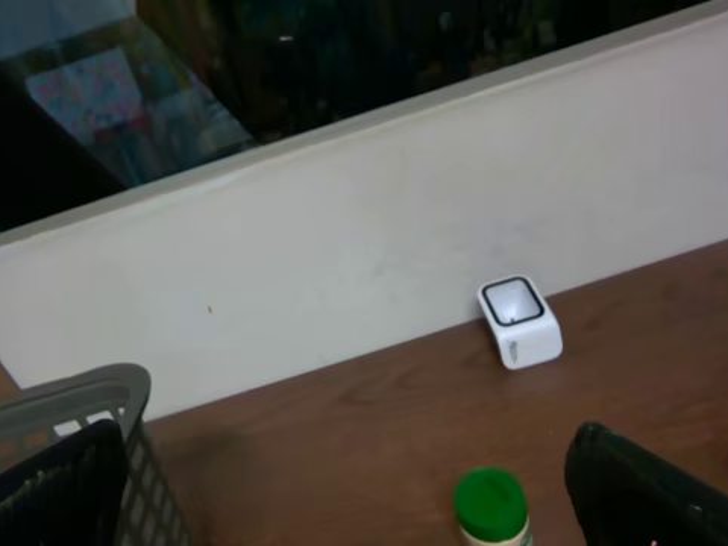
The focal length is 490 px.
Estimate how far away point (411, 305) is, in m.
0.811
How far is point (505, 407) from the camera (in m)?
0.652
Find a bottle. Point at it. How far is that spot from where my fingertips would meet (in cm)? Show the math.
Where the fingertips would meet: pixel (336, 447), depth ≈ 9.5 cm
Bottle: pixel (487, 501), depth ≈ 45.2 cm
Forward = object depth - fingertip depth = 45.2 - 9.5 = 35.7 cm
Right of the fingertips ≈ 13.5 cm
Down from the fingertips ≈ 17.7 cm
Distance = √(forward² + right² + down²) = √(35.7² + 13.5² + 17.7²) = 42.1 cm
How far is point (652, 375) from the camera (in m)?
0.628
